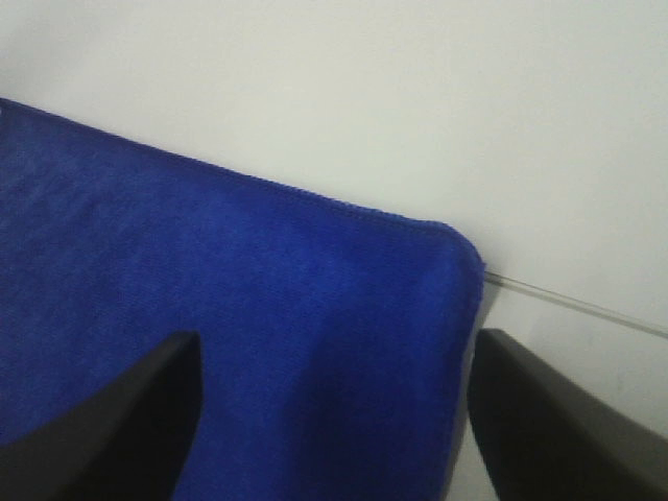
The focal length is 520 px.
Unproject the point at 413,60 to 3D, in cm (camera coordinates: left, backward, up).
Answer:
(-3.2, -21.1, 7.0)

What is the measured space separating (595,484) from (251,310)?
0.375 feet

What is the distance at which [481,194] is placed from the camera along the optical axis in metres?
0.173

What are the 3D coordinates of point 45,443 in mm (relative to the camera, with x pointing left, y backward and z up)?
(40, -73, -29)

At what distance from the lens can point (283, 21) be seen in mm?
243

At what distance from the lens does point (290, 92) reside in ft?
0.716

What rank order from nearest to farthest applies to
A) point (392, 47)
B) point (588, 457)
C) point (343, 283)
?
point (588, 457)
point (343, 283)
point (392, 47)

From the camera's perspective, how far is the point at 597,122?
17.5 cm

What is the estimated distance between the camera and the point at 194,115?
0.224 meters

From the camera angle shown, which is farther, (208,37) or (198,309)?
(208,37)

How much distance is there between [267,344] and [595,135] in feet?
0.412

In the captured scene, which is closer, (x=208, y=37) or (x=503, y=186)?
(x=503, y=186)

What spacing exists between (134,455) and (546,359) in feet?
0.352

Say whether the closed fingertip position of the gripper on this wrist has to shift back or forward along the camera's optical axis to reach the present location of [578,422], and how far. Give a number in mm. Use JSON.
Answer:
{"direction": "back", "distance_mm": 41}

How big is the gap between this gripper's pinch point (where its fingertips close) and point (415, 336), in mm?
36

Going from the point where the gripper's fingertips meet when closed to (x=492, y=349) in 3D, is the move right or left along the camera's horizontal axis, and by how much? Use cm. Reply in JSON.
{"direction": "right", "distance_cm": 3.2}

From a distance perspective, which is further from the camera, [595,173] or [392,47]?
[392,47]

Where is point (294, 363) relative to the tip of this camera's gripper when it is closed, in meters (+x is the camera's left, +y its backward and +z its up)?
(0.012, -0.033, -0.007)

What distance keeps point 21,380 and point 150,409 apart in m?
0.111

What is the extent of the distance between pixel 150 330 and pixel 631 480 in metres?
0.144

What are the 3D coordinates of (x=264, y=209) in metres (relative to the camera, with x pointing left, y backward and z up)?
(0.025, -0.184, 0.008)

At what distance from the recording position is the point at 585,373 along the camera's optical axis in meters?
0.139

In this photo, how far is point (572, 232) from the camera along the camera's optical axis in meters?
0.159

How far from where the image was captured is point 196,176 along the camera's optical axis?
0.200 m

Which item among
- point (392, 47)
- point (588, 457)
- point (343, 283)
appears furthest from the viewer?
point (392, 47)

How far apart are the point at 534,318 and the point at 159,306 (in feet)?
0.388

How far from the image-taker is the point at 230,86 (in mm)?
229
